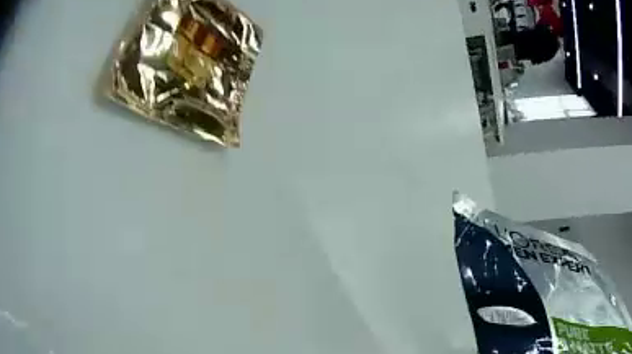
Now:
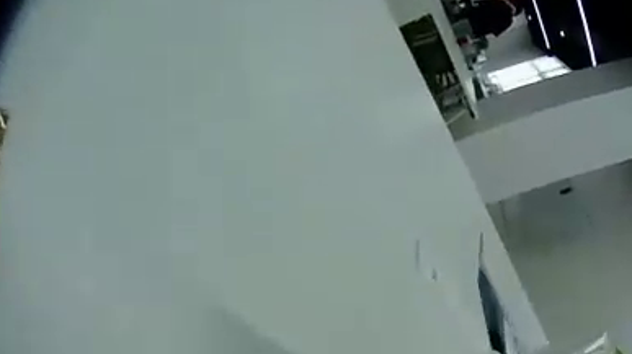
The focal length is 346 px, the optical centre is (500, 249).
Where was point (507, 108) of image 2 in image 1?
[531, 139]
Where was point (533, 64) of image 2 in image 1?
[560, 100]
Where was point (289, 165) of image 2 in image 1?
[412, 159]
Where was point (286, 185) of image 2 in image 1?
[410, 174]
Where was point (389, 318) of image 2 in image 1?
[445, 294]
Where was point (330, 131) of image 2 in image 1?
[431, 138]
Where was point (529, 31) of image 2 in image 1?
[565, 67]
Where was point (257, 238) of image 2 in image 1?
[396, 208]
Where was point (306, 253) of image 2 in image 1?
[415, 228]
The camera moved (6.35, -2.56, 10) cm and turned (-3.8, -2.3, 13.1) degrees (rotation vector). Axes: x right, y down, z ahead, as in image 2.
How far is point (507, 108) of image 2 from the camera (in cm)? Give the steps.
Match in image 1: (531, 139)
Lens distortion: too large to triangulate
Depth by eye ≈ 266.0 cm
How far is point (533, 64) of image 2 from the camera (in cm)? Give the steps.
Match in image 1: (560, 100)
Lens distortion: too large to triangulate
Depth by eye ≈ 530.7 cm
